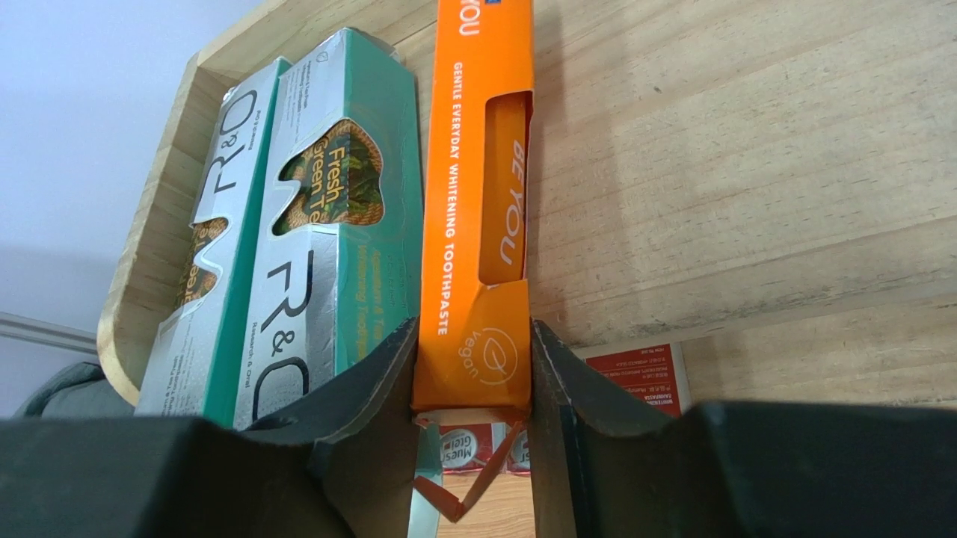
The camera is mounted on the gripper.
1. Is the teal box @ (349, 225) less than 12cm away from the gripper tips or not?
yes
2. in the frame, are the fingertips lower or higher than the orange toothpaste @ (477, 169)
lower
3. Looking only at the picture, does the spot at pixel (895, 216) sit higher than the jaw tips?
yes
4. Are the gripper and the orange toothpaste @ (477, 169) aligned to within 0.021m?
no
